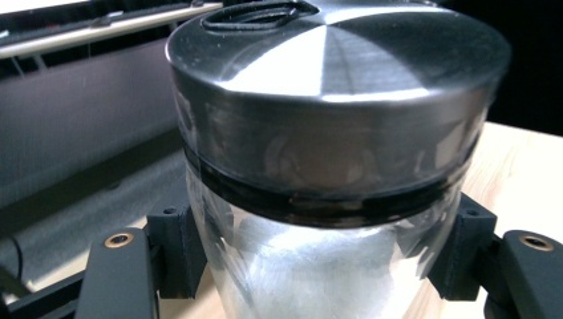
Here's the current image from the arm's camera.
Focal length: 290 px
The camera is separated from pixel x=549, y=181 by 41.0 centimetres.
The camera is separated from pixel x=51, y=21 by 143.6 centimetres.
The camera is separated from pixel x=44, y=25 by 141.7 centimetres.
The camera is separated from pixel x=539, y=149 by 47.4 centimetres.
